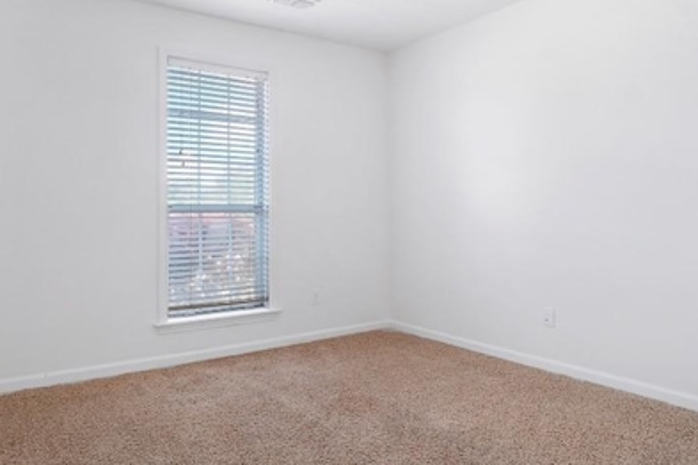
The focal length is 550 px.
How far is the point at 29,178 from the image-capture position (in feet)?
11.3

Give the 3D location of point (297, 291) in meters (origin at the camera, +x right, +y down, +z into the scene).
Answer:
(-0.43, 0.49, 4.62)

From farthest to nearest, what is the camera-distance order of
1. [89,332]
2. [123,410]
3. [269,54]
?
[269,54] > [89,332] > [123,410]

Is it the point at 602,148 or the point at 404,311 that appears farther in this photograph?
the point at 404,311

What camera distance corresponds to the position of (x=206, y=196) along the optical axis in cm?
420

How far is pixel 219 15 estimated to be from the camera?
4079mm

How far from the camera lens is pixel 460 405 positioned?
3140 millimetres

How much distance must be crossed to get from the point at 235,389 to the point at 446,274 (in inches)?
78.4

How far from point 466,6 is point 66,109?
2.87 meters

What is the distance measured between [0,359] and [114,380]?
67 cm

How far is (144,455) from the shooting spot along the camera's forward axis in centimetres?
251

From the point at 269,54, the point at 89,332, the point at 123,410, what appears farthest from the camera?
the point at 269,54

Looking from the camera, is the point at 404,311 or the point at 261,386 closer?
the point at 261,386

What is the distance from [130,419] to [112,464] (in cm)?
53

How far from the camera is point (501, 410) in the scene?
3.05 metres

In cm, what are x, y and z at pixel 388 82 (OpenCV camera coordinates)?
(37, -142, 512)

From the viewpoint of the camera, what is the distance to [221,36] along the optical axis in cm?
418

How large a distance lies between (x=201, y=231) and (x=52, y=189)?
106cm

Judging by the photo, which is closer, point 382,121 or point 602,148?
point 602,148

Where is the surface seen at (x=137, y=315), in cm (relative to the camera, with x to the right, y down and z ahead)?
(-147, 57, 386)

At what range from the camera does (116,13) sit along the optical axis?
146 inches

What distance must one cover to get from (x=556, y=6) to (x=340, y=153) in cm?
208

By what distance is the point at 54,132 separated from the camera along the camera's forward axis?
3.52 metres
